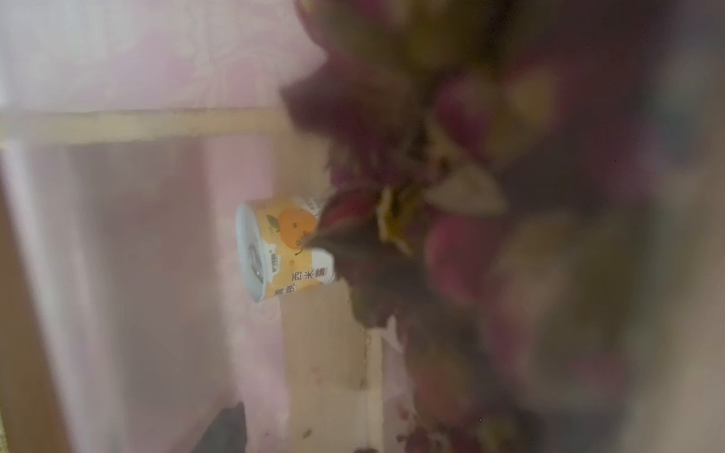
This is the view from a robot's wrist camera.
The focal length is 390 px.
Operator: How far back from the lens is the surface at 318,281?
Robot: 31.0 cm.
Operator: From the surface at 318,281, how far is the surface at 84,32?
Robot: 30.1 cm.
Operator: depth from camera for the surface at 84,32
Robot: 33.6 cm.
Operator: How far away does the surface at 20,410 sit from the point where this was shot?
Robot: 21.6 cm.
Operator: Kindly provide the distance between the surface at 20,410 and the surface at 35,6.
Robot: 30.4 cm.
